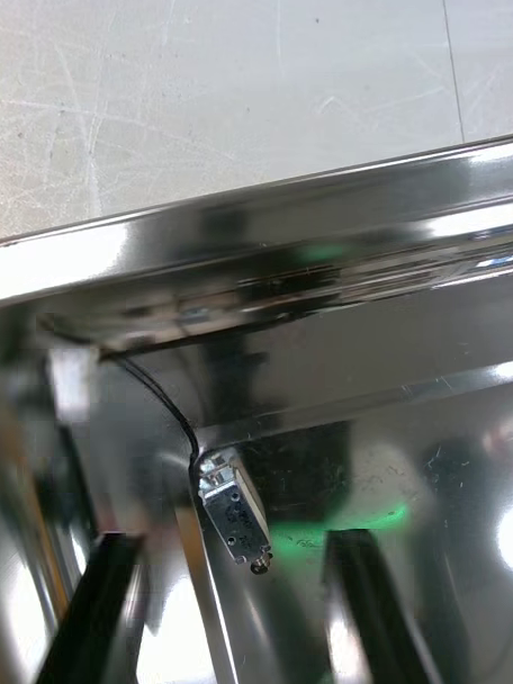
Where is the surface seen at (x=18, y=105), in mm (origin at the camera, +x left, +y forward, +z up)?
(59, 105, 58)

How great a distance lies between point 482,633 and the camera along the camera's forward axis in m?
0.132

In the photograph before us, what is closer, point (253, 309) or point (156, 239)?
point (156, 239)

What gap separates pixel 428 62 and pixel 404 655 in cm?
12.7

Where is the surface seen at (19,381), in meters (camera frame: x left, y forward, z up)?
(0.058, 0.106, -0.010)

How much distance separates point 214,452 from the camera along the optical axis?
118mm

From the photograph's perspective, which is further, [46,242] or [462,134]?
[462,134]

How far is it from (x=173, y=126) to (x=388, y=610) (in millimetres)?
113

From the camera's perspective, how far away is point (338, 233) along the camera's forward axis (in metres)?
0.084

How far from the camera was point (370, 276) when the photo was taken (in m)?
0.112

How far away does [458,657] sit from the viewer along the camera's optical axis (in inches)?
5.22

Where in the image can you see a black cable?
[163, 398]

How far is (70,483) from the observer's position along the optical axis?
4.56 inches

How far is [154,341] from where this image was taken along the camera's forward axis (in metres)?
0.112

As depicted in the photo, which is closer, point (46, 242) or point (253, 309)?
point (46, 242)

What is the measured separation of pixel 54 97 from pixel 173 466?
98 mm

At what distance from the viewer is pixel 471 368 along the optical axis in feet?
0.395

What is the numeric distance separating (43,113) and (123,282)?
2.25 inches
